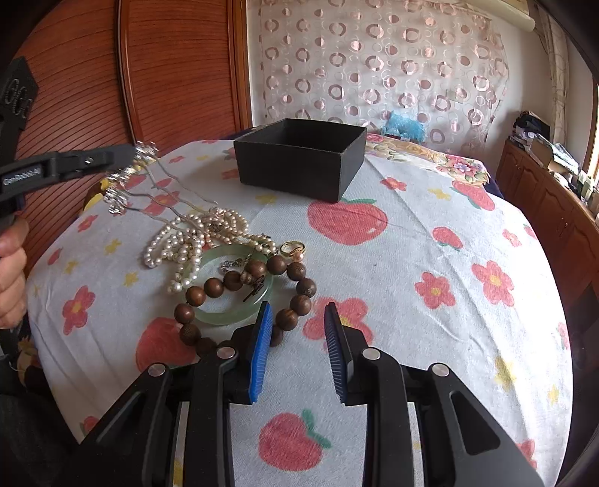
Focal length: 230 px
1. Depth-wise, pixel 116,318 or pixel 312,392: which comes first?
pixel 312,392
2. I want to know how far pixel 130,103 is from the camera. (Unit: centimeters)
57.4 cm
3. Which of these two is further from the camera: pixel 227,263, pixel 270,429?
pixel 227,263
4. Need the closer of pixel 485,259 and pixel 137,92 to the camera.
pixel 485,259
